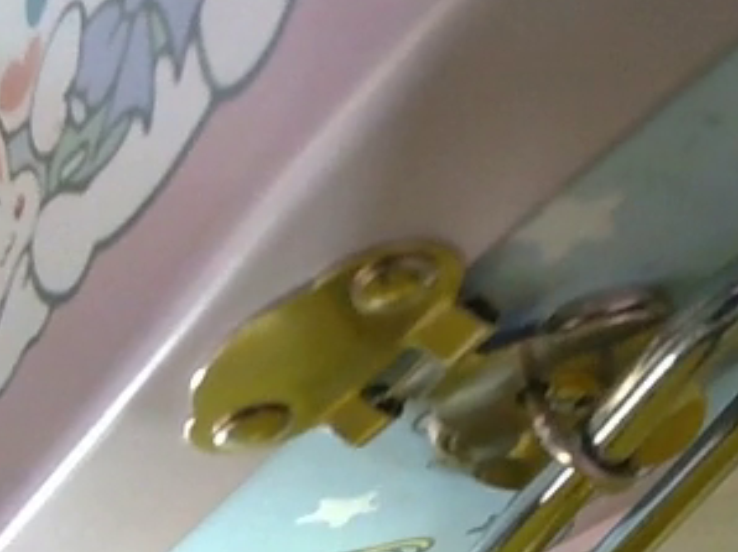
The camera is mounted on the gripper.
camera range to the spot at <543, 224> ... 2.4 inches
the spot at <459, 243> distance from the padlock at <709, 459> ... 1.2 inches
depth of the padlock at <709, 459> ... 2.9 inches
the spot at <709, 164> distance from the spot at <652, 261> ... 0.4 inches
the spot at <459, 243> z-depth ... 2.4 inches
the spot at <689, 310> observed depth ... 2.7 inches
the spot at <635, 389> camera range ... 2.8 inches
